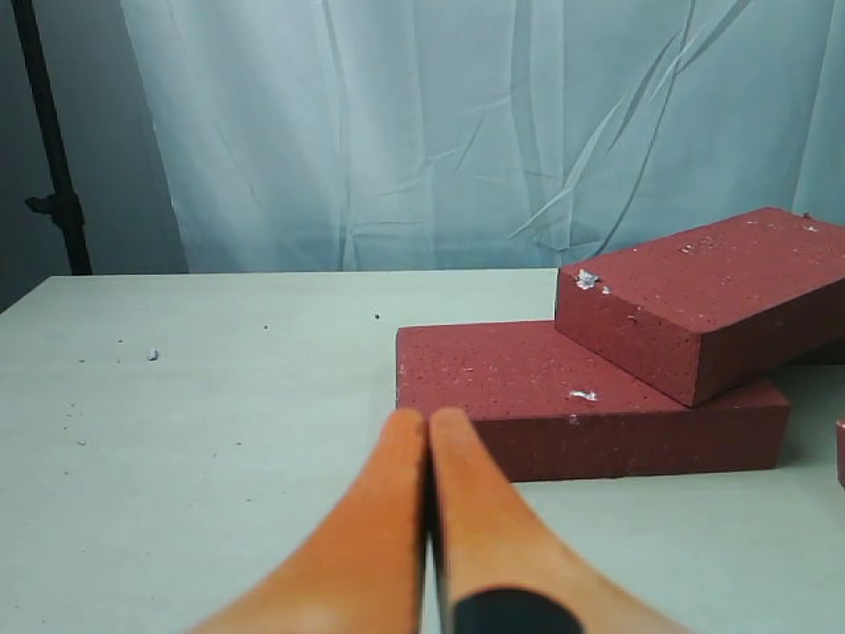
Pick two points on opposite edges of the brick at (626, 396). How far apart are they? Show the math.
True span ≈ 23.5 cm
Endpoints: (398, 406), (776, 390)
Span in pixels = √((776 - 398)² + (406 - 390)²) = 378 px
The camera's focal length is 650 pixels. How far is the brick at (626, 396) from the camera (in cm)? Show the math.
Distance = focal length × true span / span in pixels = 650 × 23.5 / 378 = 40.4 cm
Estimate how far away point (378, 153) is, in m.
0.680
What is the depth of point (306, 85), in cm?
65.4
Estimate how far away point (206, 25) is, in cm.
63.4
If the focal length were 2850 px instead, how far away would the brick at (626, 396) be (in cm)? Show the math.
Distance = focal length × true span / span in pixels = 2850 × 23.5 / 378 = 177.2 cm
